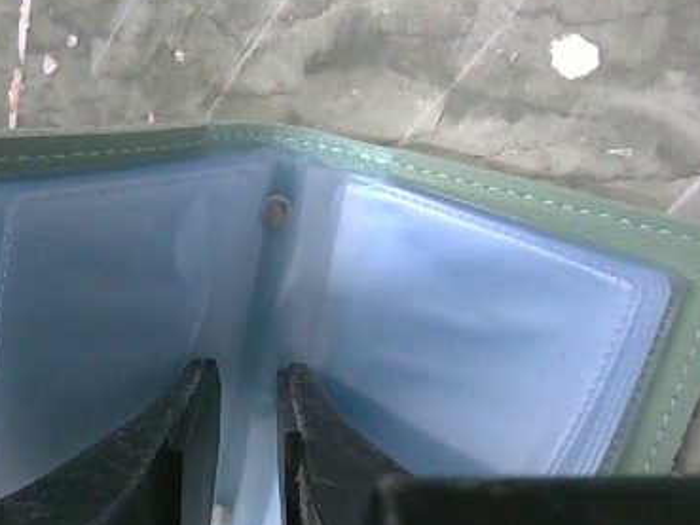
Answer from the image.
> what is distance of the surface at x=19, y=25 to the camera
17 centimetres.
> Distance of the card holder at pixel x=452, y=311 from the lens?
13 centimetres.
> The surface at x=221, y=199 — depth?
13 centimetres.
